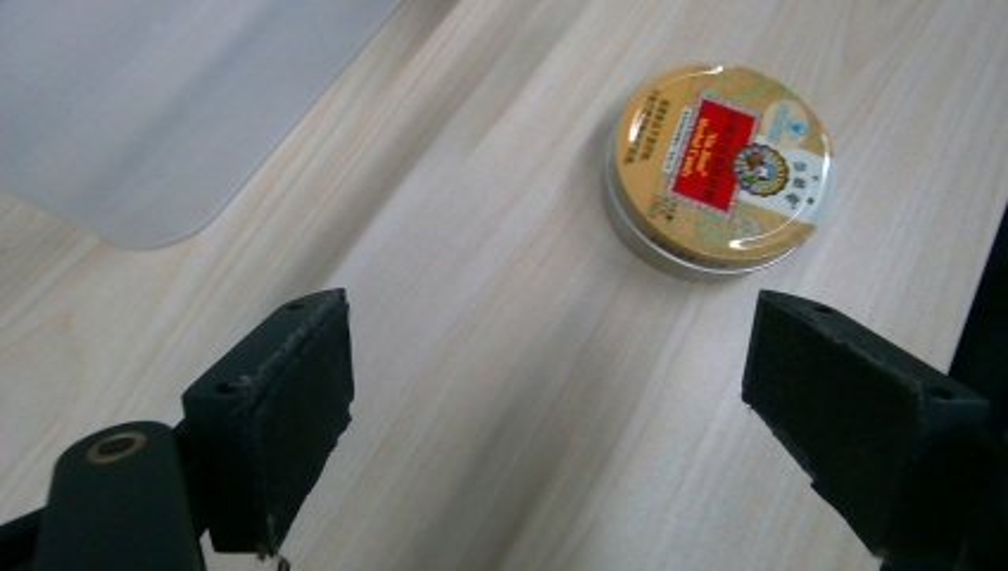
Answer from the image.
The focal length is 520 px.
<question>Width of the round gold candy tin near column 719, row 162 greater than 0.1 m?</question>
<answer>no</answer>
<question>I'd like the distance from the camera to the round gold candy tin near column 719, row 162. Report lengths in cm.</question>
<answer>approximately 16 cm</answer>
